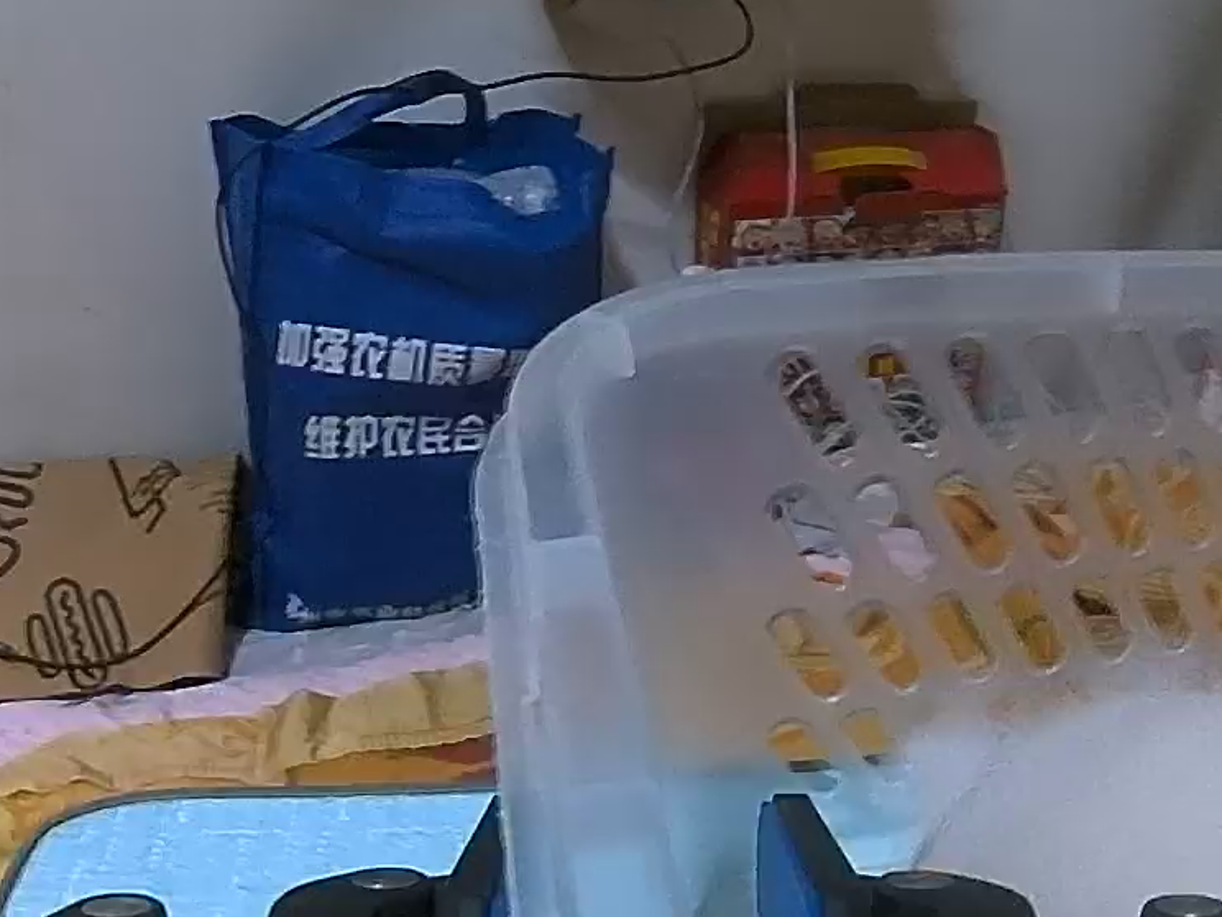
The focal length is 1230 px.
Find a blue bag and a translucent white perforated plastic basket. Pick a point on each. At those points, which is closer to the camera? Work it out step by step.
Blue bag: at (395, 296), depth ≈ 72.6 cm
Translucent white perforated plastic basket: at (777, 511), depth ≈ 20.4 cm
Comparison: 20.4 < 72.6
Closer to the camera: translucent white perforated plastic basket
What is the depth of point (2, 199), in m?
0.725
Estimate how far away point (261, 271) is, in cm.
72.2
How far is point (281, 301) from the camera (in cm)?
72.5
